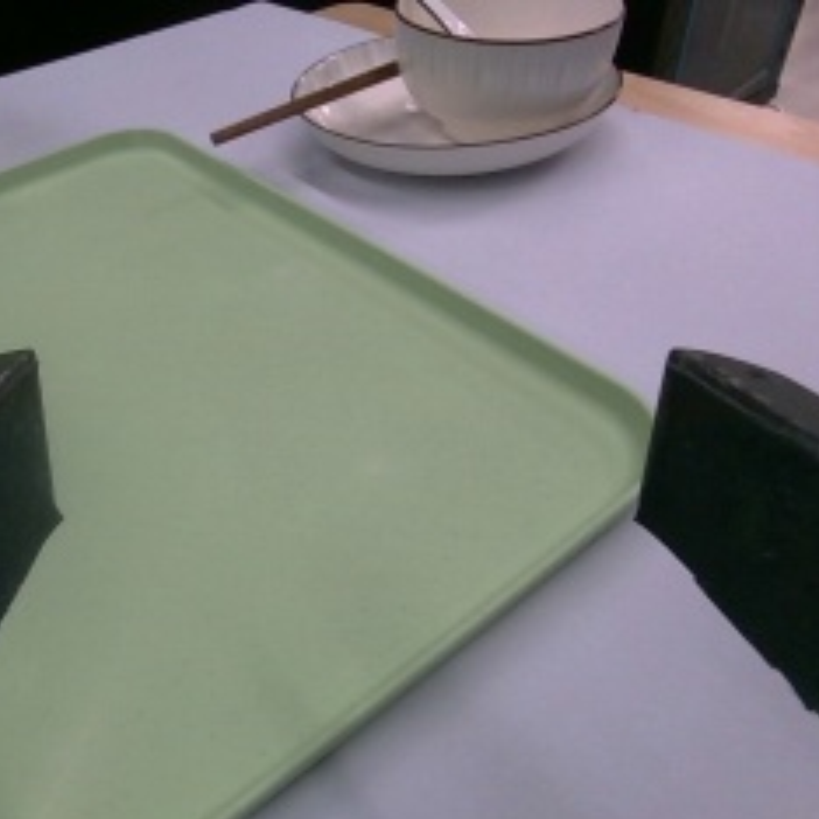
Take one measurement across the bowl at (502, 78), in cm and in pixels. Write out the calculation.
True size ~ 10.4 cm
Edge pixels: (400, 68), (610, 68)
Size in the image = 610 - 400 = 210 px
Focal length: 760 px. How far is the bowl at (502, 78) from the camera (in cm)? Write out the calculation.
Distance from the camera = focal length * true size / size in the image = 760 * 10.4 / 210 = 37.6 cm
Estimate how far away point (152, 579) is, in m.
0.228
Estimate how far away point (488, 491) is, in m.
0.240
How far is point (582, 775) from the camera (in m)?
0.177
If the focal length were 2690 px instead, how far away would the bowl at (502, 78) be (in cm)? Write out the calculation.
Distance from the camera = focal length * true size / size in the image = 2690 * 10.4 / 210 = 133.2 cm
